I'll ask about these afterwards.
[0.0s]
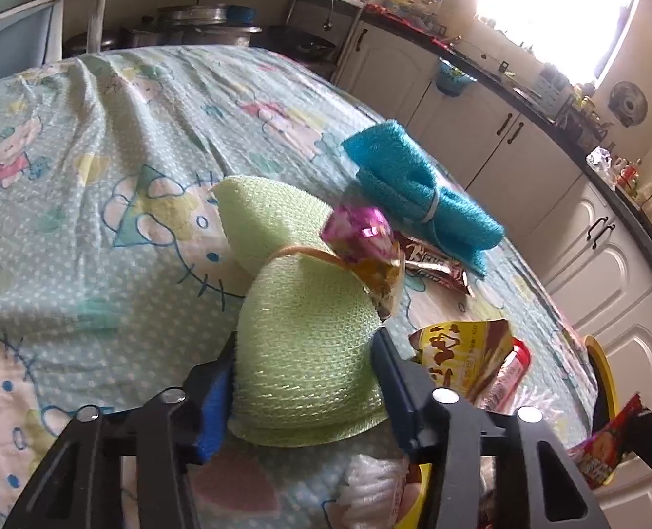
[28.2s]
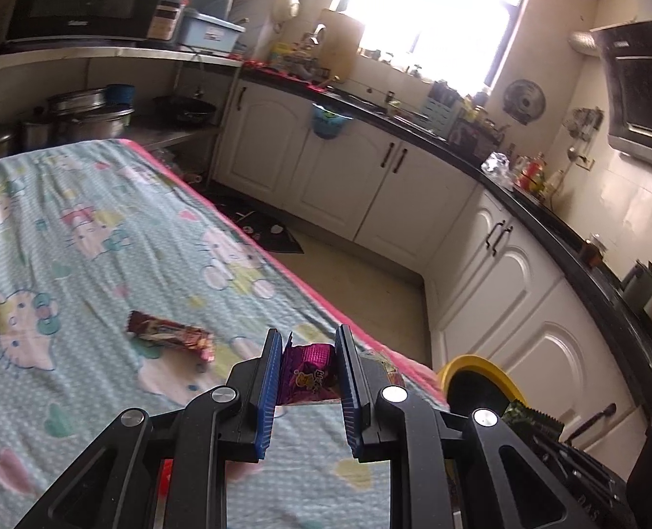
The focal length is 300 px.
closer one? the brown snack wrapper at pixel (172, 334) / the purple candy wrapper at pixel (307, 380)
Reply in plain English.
That's the purple candy wrapper.
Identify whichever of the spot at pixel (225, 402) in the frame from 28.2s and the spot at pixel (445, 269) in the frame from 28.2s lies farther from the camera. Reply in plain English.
The farther one is the spot at pixel (445, 269) in the frame from 28.2s.
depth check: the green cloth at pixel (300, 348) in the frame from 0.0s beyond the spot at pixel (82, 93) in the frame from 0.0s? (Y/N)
N.
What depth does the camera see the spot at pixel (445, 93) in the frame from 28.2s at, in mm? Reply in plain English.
1557 mm, roughly.
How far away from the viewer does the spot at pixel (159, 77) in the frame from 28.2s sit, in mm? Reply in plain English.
About 1136 mm.
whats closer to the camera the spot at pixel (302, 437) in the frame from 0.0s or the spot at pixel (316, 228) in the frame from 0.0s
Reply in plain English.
Looks like the spot at pixel (302, 437) in the frame from 0.0s.
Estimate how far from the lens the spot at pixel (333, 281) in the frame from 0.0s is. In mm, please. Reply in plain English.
The depth is 123 mm.
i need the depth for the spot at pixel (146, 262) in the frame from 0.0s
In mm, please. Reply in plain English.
That's 136 mm.
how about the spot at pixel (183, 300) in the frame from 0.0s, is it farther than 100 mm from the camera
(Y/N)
Y.
